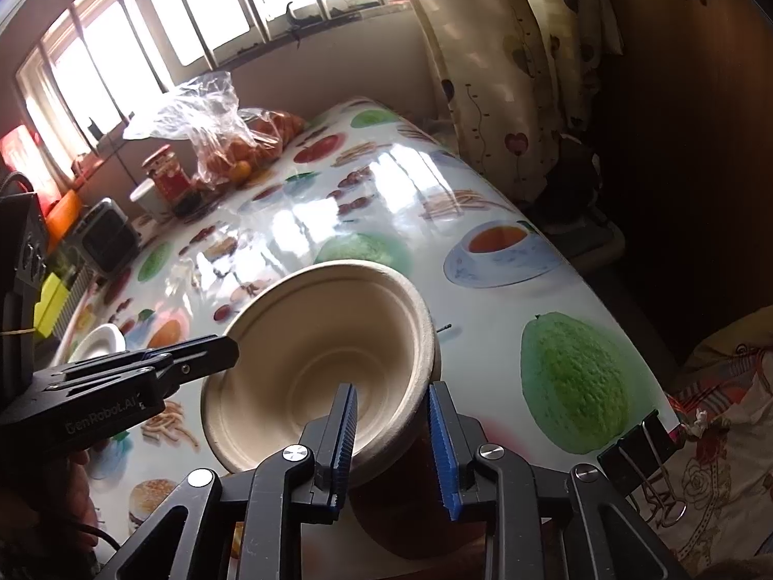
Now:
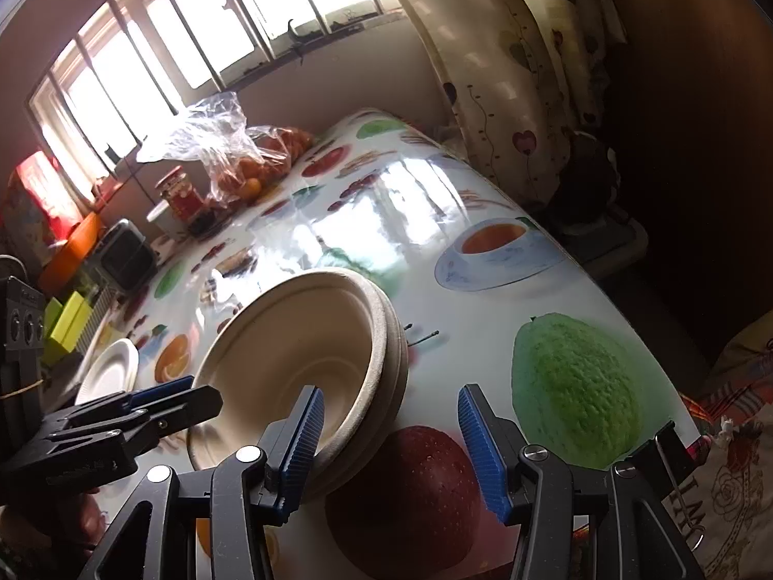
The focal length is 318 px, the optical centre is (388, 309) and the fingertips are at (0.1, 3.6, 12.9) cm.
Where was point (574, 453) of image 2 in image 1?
[576, 434]
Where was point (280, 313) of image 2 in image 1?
[300, 302]
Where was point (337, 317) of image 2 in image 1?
[362, 309]
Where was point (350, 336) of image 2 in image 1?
[373, 329]
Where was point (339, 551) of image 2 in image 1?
[365, 536]
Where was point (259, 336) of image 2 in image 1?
[276, 323]
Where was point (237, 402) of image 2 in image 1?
[253, 387]
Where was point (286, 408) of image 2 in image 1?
[301, 396]
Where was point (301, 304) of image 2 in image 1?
[324, 294]
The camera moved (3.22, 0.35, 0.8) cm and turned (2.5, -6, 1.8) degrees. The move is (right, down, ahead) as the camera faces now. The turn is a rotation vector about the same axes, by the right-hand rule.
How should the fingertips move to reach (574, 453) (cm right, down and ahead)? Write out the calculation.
In image 1: (576, 434)
Lens distortion: too large to triangulate
Depth by eye ≈ 12.1 cm
Right of the camera ≈ 8.9 cm
Down from the camera ≈ 6.8 cm
From the fingertips = (right, down, depth) − fingertips = (8.9, 6.8, 12.1) − (0.1, 3.6, 12.9) = (8.8, 3.2, -0.8) cm
Between the fingers? no
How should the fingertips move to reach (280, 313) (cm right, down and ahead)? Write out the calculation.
In image 1: (300, 302)
Lens distortion: small
Without the rotation = (300, 302) rotated by (-2.5, 6, -1.8) degrees = (335, 318)
Parallax in x = 335 − 280 = 55 px
Pixels from centre = 335 − 388 = -53 px
Depth = (focal length × move right − pixels from centre × move ahead) ÷ parallax = (318 × 3.22 − (-53) × 0.8) ÷ 55 = (1023.96 − (-42.4)) ÷ 55 = 1066.36 ÷ 55 = 19.4 cm
Right of the camera ≈ -6.8 cm
Down from the camera ≈ 0.2 cm
From the fingertips = (right, down, depth) − fingertips = (-6.8, 0.2, 19.4) − (0.1, 3.6, 12.9) = (-6.9, -3.4, 6.5) cm
Between the fingers? no
